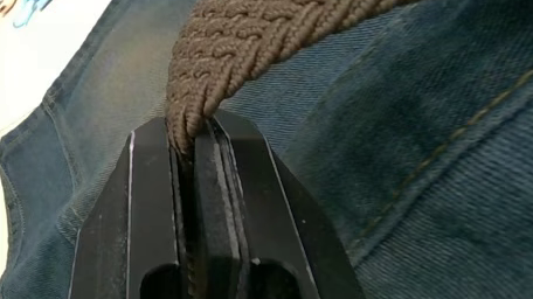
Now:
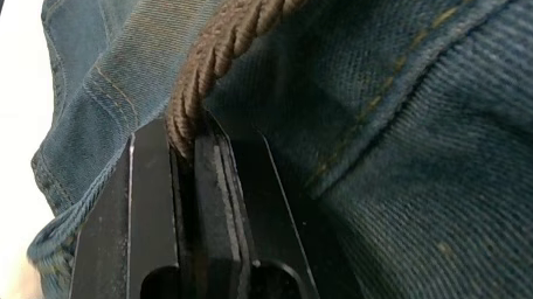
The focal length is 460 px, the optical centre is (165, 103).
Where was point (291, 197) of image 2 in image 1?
on the gripper
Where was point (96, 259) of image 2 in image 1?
on the gripper
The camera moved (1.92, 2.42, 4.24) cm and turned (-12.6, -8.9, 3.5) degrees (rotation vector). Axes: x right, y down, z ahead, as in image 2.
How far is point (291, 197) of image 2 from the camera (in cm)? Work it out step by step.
In image 1: it moves with the camera, so can't triangulate
Estimated depth ≈ 6.6 cm
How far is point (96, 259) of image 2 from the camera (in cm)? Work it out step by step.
In image 1: it moves with the camera, so can't triangulate
Estimated depth ≈ 6.2 cm
